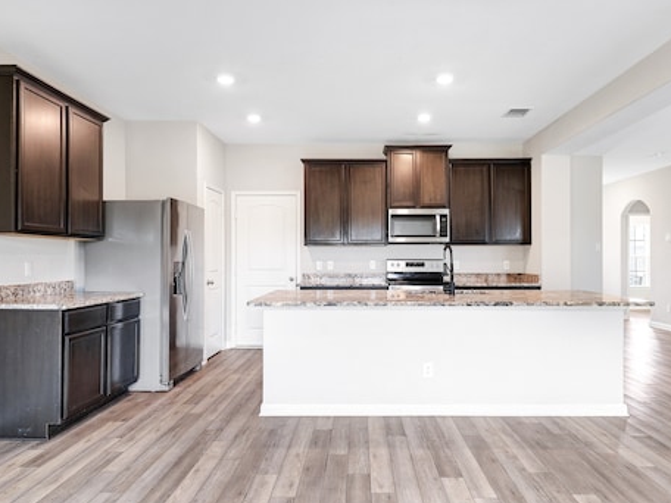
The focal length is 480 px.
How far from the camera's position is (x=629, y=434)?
320cm

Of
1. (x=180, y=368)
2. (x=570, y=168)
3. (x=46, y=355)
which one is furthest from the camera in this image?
(x=570, y=168)

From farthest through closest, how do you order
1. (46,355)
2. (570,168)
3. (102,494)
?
(570,168), (46,355), (102,494)

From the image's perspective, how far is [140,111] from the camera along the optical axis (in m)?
4.99

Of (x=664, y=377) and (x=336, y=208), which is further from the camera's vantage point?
(x=336, y=208)

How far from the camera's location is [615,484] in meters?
2.51

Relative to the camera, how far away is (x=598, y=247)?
18.8ft

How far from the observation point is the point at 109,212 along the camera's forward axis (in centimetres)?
442

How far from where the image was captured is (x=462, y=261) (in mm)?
6257

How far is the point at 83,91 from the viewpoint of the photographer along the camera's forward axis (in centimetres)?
446

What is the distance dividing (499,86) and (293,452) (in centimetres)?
341

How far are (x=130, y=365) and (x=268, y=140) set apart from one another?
3256mm

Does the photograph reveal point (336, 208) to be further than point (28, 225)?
Yes

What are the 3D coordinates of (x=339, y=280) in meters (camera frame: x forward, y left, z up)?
(6.19, -0.05, -0.37)

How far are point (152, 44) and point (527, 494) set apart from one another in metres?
3.69

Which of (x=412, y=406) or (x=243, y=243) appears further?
(x=243, y=243)

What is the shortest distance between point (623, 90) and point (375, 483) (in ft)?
11.8

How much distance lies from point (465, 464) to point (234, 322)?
4135 millimetres

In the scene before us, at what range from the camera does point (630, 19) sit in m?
2.95

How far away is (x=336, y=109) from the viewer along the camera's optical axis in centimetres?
484

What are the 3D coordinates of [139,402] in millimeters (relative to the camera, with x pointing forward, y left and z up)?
(4077, 1662, -1277)

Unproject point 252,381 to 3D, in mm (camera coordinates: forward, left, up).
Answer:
(4665, 808, -1269)

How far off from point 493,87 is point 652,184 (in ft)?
18.3
